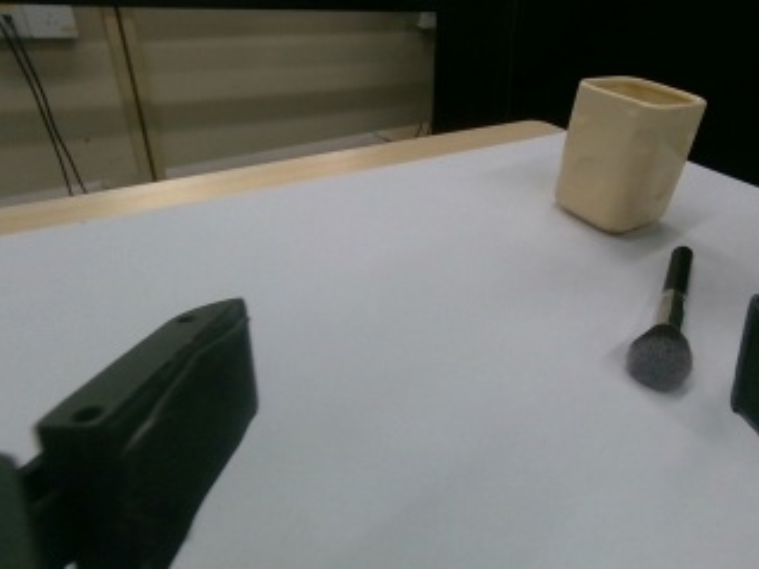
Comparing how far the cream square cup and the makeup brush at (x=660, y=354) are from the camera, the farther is the cream square cup.
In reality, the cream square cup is 97 millimeters wide.
